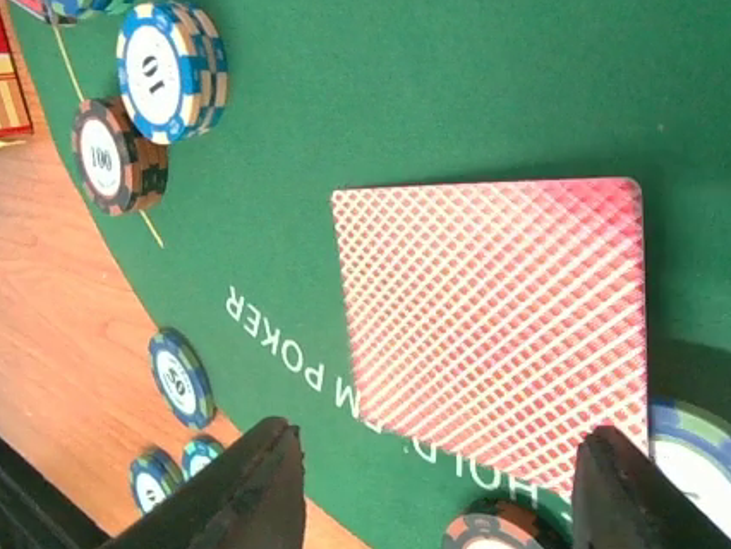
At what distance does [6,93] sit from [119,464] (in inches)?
6.96

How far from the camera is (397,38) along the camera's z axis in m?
0.147

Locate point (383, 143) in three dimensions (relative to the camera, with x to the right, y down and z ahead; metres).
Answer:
(0.004, -0.031, 0.159)

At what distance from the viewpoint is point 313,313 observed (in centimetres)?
19.7

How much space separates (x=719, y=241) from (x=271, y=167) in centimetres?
12.2

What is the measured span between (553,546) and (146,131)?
0.525 feet

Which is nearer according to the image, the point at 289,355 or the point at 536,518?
the point at 536,518

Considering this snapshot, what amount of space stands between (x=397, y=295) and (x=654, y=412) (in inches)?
2.66

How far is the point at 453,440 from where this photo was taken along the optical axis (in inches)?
6.34

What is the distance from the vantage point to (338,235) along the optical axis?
17.7cm

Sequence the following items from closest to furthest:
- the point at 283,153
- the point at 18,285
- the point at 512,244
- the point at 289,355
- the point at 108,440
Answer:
the point at 512,244 < the point at 283,153 < the point at 289,355 < the point at 108,440 < the point at 18,285

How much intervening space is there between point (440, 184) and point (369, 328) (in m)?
0.045

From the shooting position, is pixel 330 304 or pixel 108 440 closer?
pixel 330 304

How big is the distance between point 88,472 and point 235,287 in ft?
0.679

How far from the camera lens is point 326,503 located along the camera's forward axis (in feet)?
0.722

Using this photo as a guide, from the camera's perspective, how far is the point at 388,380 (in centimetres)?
17.5

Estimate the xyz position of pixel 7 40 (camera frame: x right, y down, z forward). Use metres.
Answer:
(-0.155, -0.102, 0.301)

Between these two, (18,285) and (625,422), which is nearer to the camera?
(625,422)

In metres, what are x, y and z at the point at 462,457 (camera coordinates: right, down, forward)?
(0.023, 0.043, 0.161)

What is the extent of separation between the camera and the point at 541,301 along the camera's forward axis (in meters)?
0.131

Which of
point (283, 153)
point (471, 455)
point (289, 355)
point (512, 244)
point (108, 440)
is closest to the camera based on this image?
point (512, 244)

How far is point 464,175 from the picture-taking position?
0.145 metres

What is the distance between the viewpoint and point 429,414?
165mm
